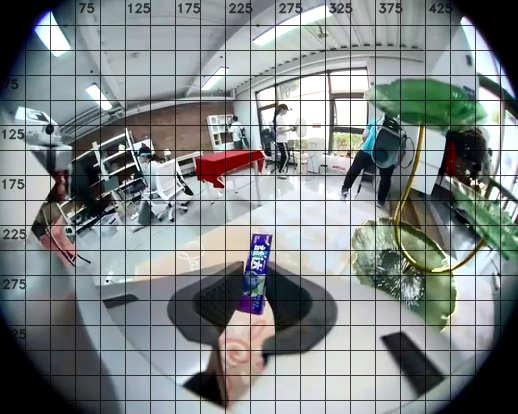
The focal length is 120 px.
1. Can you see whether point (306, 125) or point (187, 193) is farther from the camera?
Point (306, 125)
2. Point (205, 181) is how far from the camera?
Around 1.86 m
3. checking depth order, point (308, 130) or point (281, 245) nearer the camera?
Point (281, 245)
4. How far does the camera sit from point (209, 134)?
Around 4.10 m
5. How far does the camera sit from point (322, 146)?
Around 2.54 m
